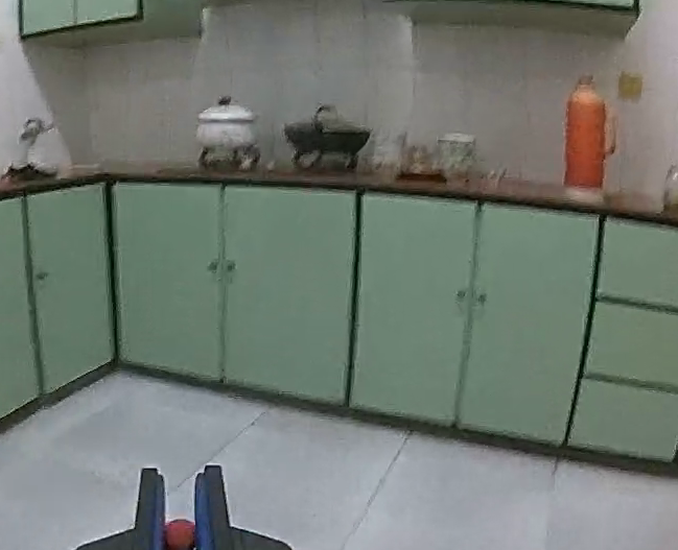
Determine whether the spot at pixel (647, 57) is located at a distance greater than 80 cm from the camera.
Yes

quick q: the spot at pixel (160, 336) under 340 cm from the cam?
Yes

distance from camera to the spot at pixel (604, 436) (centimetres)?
184.0 cm

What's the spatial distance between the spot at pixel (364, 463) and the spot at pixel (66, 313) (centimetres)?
112.6 cm

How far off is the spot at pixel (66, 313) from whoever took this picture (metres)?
2.065 m

